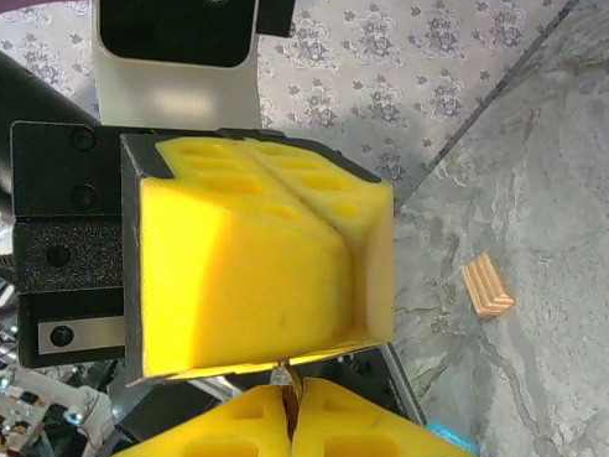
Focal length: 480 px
Which is the far one, pixel (245, 243) or pixel (348, 63)? Answer in a sentence. Seen from the camera, of pixel (245, 243) and pixel (348, 63) the further one is pixel (348, 63).
How far from the camera would you say pixel (383, 0) is? Answer in a sentence. Looking through the camera, pixel (383, 0) is about 24.3 inches away.
From this vantage point, how far off is pixel (315, 60)? Answer in a sentence. The scene depth at pixel (315, 60) is 24.9 inches.
Who is nearer to the camera, pixel (462, 144) or pixel (57, 436)? Answer in a sentence. Comparing how far pixel (462, 144) and pixel (57, 436) are from the camera, the nearer is pixel (462, 144).
What's the range from the camera to pixel (466, 170)? Answer in a sentence. Pixel (466, 170) is at a depth of 23.0 inches.
